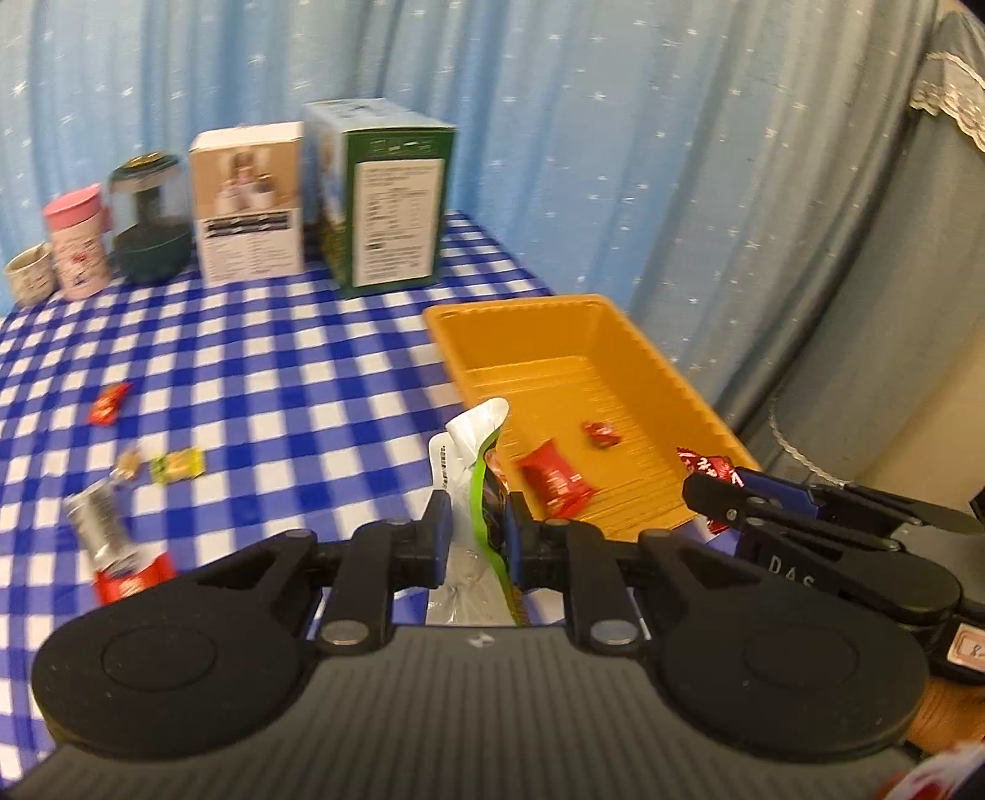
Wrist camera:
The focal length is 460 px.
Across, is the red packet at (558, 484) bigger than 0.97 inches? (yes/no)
Yes.
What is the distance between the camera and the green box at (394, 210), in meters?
0.470 meters.
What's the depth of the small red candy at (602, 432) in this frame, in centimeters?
Close to 39.9 centimeters.
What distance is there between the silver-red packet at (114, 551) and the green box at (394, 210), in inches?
Roughly 16.7 inches.
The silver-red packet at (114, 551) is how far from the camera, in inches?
I'd estimate 9.2 inches.
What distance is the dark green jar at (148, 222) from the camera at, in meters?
0.458 meters, roughly.
